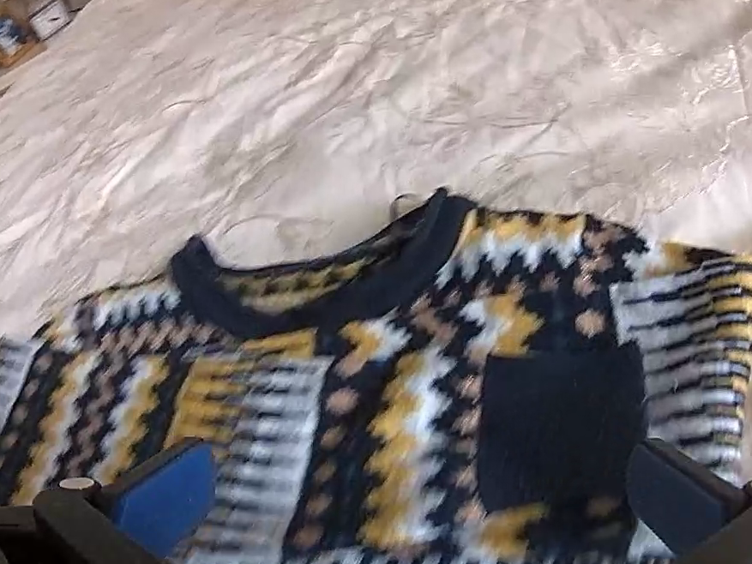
Does the navy chest pocket located at x=554, y=422 measure narrower than 10 cm? Return a boolean.
Answer:
True
As the camera sees it, how much left or right, up or down, and forward or back does the navy chest pocket located at x=554, y=422 need to travel to get to the sweater located at x=382, y=387? Measure in centimetres.
Answer:
Left: 6.9 cm, up: 1.0 cm, forward: 3.7 cm.
